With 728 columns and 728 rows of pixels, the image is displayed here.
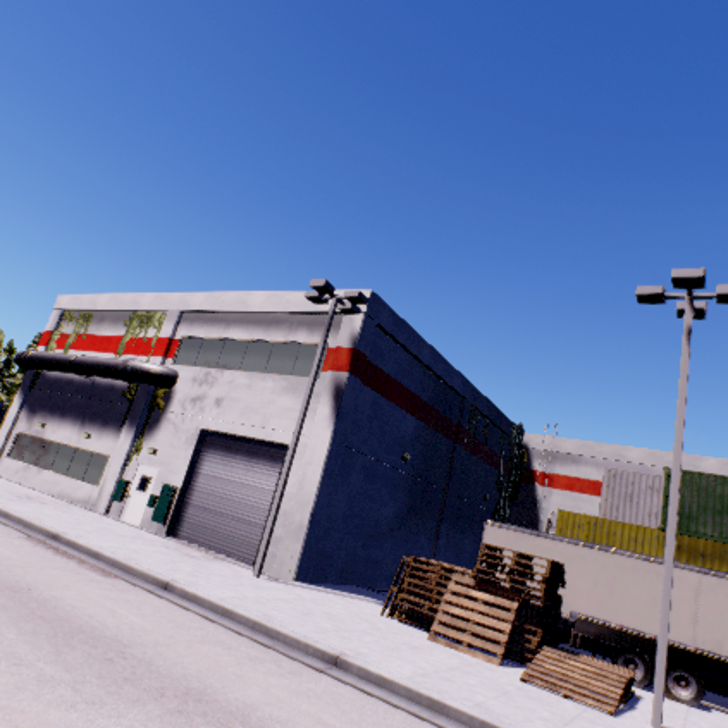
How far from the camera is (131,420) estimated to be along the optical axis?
1030 inches

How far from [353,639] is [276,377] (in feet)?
40.3

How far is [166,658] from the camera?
875 cm

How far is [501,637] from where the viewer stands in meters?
13.9

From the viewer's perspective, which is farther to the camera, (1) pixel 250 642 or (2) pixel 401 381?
(2) pixel 401 381

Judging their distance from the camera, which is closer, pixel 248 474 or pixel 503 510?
pixel 248 474

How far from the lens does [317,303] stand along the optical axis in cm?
2095

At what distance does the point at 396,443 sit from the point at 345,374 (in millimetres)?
5285

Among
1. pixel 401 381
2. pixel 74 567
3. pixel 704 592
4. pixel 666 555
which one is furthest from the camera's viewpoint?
pixel 401 381

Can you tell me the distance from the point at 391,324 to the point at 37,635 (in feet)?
55.2

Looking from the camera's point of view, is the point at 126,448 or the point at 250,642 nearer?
the point at 250,642

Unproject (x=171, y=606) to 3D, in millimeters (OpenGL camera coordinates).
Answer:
(-4178, -5263, -12116)

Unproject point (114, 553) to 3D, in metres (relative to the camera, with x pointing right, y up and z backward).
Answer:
(-6.81, -5.17, -15.21)

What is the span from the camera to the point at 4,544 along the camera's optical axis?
45.9ft

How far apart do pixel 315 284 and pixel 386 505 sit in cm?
1042

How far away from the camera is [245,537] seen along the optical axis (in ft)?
69.0

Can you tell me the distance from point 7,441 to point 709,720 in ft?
111

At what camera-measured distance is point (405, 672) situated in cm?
1061

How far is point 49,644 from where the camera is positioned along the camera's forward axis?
317 inches

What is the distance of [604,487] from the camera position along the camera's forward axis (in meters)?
27.5

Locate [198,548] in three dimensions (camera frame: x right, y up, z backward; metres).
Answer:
(-6.44, -7.18, -21.70)

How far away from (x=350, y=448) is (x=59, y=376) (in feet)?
64.1

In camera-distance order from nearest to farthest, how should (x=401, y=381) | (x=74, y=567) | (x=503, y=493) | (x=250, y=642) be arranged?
(x=250, y=642) < (x=74, y=567) < (x=401, y=381) < (x=503, y=493)
